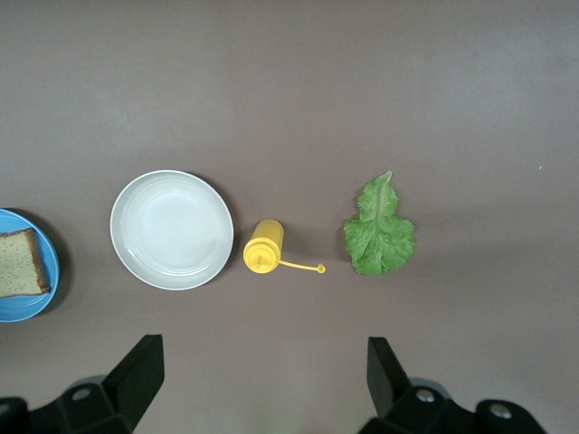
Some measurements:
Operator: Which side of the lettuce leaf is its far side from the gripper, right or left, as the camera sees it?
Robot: right
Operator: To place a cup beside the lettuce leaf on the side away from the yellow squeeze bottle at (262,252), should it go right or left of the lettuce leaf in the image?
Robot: right
